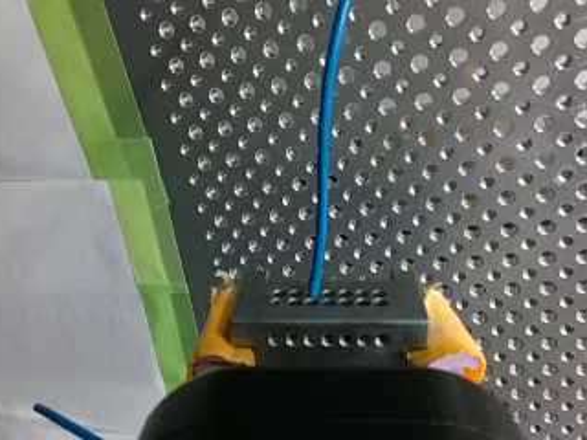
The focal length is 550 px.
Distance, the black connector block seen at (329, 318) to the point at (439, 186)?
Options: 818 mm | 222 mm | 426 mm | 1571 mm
222 mm
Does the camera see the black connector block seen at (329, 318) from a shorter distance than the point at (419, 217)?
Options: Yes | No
Yes
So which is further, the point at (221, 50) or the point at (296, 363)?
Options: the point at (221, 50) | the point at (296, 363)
the point at (221, 50)
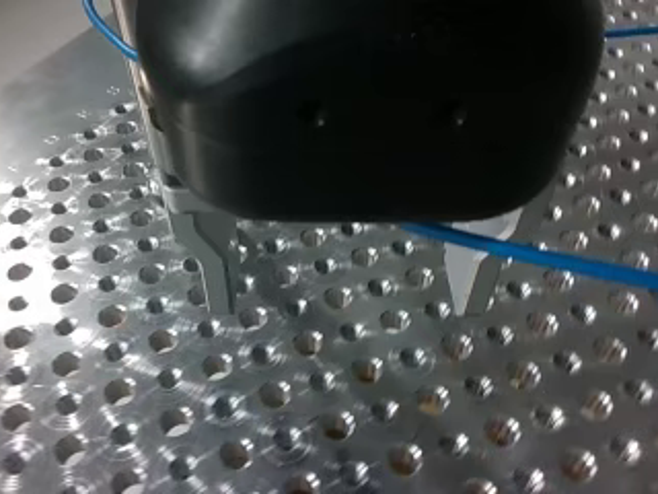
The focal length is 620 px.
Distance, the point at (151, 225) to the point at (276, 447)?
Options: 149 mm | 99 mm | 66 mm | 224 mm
99 mm
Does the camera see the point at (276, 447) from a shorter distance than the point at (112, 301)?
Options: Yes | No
Yes
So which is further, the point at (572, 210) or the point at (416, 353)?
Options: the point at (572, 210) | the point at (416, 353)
the point at (572, 210)
